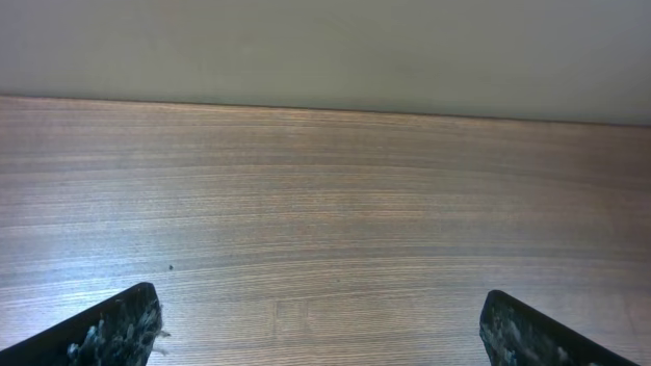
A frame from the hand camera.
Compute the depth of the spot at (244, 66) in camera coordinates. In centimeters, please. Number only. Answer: 45.4
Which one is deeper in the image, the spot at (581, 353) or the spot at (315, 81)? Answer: spot at (315, 81)
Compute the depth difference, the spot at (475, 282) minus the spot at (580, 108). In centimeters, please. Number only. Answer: -12.3
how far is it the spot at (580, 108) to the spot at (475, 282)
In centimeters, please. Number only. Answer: 37.1
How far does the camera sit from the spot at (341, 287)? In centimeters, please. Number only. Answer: 42.2
